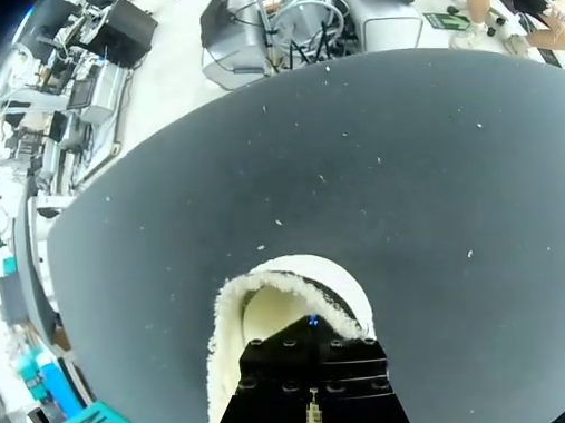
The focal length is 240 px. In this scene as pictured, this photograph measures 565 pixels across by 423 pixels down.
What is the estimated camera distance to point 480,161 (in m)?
0.096

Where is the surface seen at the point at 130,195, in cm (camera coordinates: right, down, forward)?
(-13.6, -1.8, 17.9)

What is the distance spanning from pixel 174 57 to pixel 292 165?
62.81 inches

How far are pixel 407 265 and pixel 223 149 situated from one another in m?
0.130

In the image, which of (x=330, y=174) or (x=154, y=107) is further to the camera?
(x=154, y=107)

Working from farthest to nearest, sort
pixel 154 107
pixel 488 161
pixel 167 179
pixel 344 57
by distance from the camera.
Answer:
pixel 154 107, pixel 167 179, pixel 344 57, pixel 488 161

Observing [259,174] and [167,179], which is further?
[167,179]

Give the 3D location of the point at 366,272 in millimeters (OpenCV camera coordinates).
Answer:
(44, 32, 115)

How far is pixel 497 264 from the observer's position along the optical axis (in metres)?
0.090

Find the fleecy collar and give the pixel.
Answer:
(241, 297)

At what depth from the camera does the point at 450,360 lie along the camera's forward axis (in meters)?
0.094

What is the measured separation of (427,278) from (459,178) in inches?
2.30

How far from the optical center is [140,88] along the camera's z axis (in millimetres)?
1245

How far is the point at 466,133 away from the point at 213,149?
0.515 feet

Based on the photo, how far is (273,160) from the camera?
13.5 centimetres

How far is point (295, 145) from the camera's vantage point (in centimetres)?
13.1

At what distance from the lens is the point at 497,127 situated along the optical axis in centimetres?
9.1

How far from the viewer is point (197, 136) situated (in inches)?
6.08
